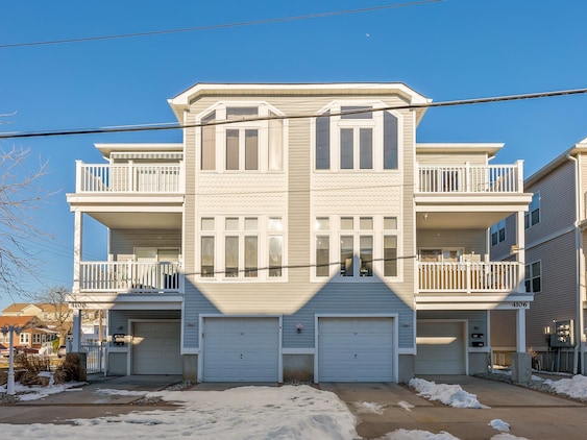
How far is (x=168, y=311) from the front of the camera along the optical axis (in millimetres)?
20585

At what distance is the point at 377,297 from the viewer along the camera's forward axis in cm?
1865

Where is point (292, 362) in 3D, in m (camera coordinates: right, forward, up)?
(-0.03, 18.56, -4.17)

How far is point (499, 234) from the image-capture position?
2879 centimetres

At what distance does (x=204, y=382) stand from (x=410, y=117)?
999 centimetres

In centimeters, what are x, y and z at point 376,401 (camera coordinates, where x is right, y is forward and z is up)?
(188, 1422, -409)

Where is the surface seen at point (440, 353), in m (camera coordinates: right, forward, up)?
(4.93, 21.19, -4.49)

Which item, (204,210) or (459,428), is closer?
(459,428)

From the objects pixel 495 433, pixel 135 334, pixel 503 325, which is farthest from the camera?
pixel 503 325

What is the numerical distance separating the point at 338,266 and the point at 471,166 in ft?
16.6

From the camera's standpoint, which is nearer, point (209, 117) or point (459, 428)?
point (459, 428)

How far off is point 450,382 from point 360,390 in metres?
3.59

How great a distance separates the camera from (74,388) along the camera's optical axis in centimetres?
1710

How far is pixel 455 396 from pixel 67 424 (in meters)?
8.09

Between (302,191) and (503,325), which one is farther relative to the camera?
(503,325)

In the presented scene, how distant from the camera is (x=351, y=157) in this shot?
19016 millimetres

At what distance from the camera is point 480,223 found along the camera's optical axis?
20867mm

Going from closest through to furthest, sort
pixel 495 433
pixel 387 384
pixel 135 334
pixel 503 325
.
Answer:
pixel 495 433
pixel 387 384
pixel 135 334
pixel 503 325

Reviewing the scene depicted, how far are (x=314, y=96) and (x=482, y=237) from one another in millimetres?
7720

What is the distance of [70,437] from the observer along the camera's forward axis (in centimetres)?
953

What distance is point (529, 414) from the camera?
12404mm

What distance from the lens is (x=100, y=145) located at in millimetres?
21435

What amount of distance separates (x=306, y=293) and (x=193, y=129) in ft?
19.6
